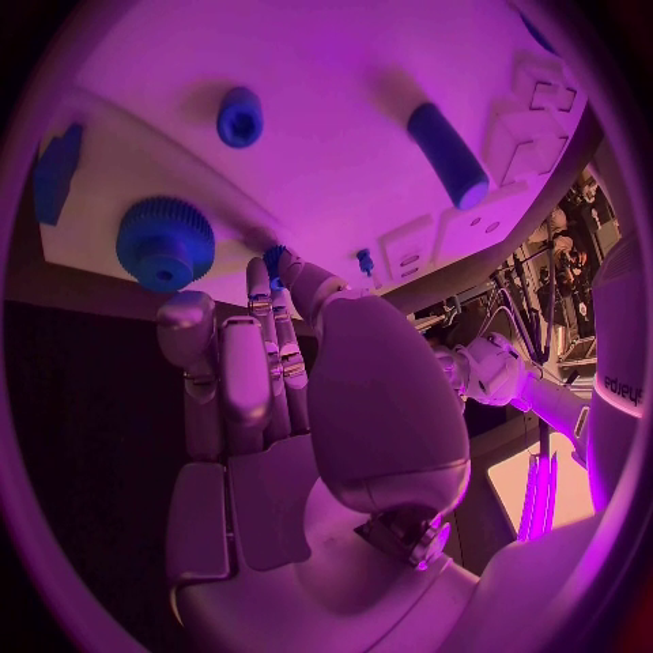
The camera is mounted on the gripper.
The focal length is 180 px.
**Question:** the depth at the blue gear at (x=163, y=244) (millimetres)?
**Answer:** 70 mm

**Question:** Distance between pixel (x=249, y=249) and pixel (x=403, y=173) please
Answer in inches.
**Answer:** 4.4 in

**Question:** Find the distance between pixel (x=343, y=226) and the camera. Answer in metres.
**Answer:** 0.132 m

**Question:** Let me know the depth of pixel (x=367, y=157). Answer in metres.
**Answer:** 0.077 m

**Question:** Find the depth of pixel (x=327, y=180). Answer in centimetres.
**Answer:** 8.9 cm

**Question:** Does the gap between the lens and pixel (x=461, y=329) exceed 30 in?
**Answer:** Yes

